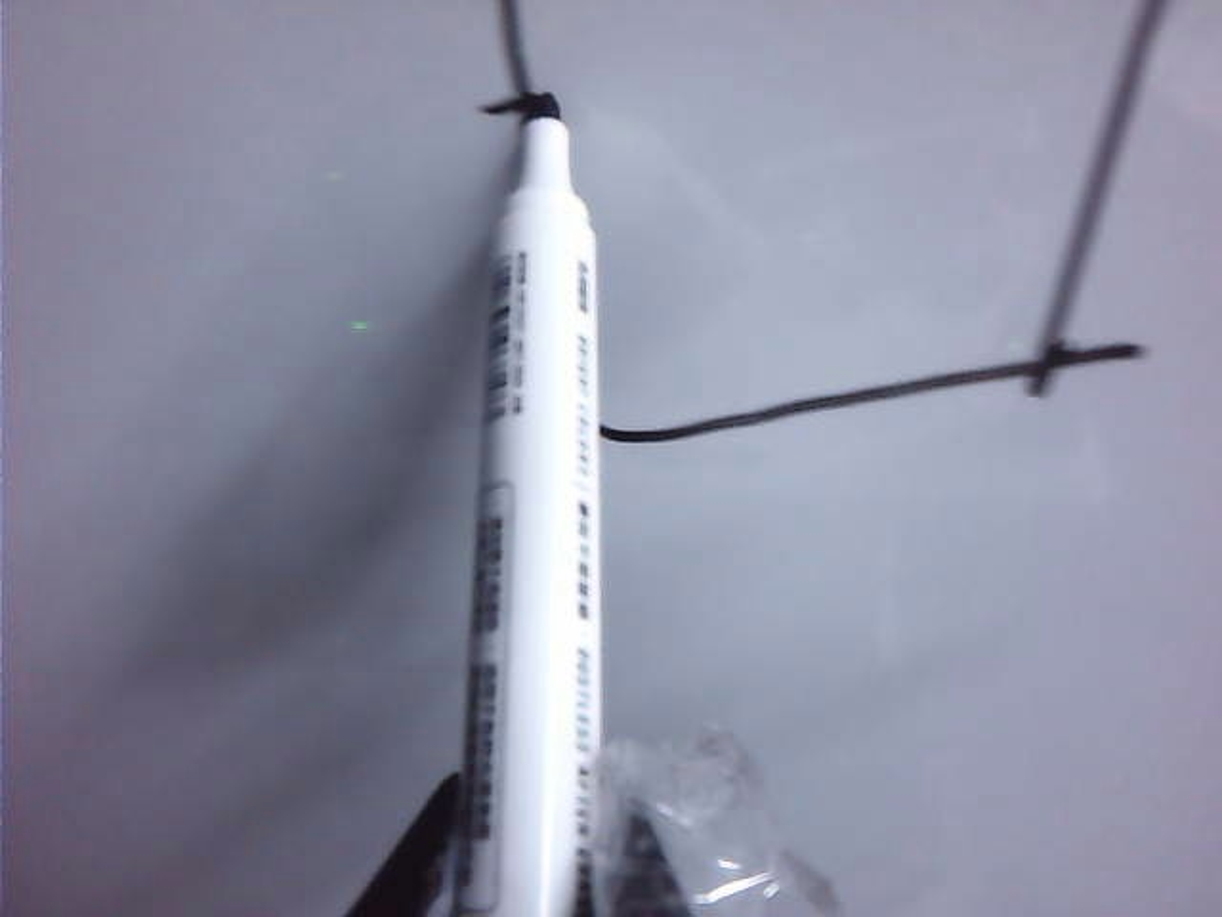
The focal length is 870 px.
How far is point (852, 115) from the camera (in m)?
0.128
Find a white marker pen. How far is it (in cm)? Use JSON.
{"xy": [531, 692], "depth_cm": 8.9}
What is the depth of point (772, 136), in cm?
12.9
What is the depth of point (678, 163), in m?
0.132
